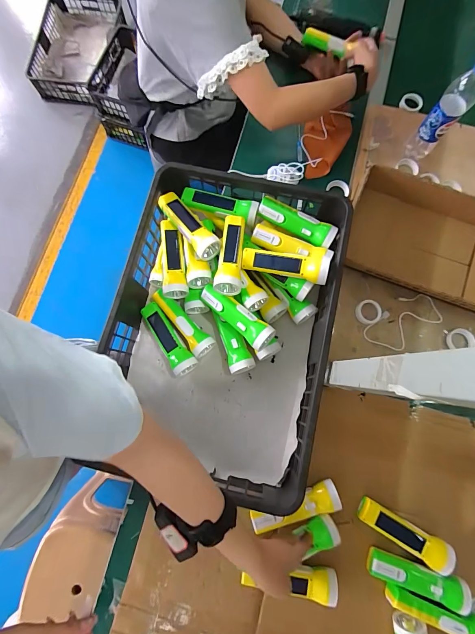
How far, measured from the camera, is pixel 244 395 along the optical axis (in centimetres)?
63.4

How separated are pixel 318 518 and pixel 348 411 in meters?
0.21

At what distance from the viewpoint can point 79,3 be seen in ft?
6.00

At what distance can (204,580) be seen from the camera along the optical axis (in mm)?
576

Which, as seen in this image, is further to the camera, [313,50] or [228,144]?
[228,144]

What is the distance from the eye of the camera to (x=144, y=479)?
0.35 meters

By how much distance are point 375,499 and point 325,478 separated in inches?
4.23

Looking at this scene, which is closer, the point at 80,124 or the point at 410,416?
the point at 410,416

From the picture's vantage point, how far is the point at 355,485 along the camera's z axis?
1.942 ft

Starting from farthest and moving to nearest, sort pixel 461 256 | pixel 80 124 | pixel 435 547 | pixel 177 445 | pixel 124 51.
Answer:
pixel 80 124 → pixel 124 51 → pixel 461 256 → pixel 435 547 → pixel 177 445

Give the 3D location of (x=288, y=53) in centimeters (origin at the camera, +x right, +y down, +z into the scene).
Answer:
(13.4, -69.1, 79.9)

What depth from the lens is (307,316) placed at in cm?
65.7

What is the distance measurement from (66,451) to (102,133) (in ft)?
6.25

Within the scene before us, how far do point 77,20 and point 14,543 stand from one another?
270.6 centimetres

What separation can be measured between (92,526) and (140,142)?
174.3 cm

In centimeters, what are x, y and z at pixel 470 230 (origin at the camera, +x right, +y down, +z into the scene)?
(53.3, -19.8, 69.7)

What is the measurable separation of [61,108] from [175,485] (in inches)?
87.36

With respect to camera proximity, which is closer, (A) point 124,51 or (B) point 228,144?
(B) point 228,144

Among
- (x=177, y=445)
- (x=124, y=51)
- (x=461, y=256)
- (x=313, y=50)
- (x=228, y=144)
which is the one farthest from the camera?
(x=124, y=51)

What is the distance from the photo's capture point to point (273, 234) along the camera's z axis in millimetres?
628

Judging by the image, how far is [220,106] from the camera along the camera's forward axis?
905 mm

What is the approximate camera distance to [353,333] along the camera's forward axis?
2.243ft

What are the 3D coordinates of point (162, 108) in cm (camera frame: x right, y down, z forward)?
(-21.5, -59.9, 87.8)
